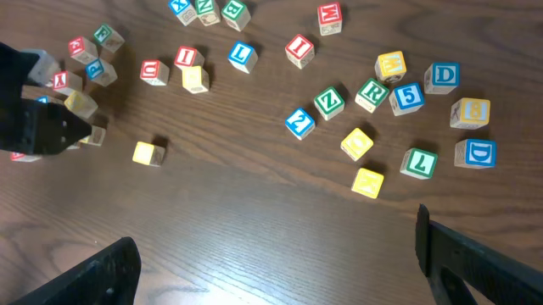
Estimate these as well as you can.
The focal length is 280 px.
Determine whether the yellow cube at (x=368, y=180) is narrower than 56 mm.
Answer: Yep
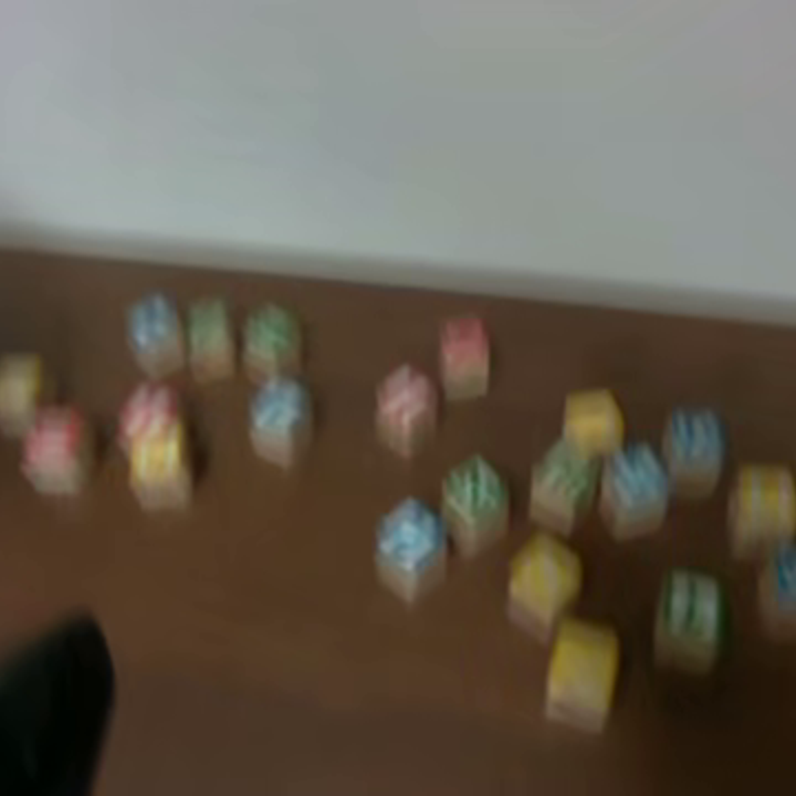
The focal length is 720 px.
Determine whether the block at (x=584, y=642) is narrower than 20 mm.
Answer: Nope
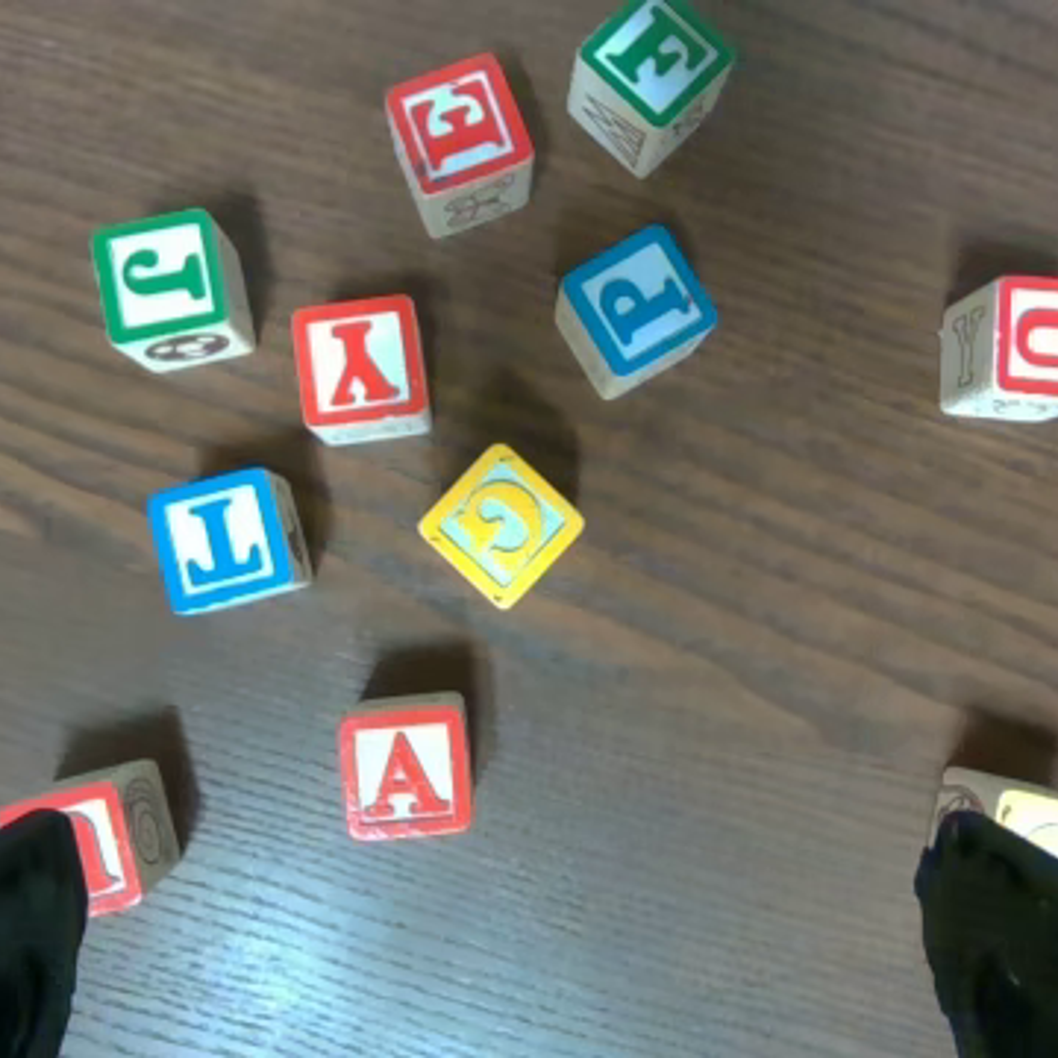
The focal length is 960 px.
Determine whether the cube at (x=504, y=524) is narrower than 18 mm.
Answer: Nope
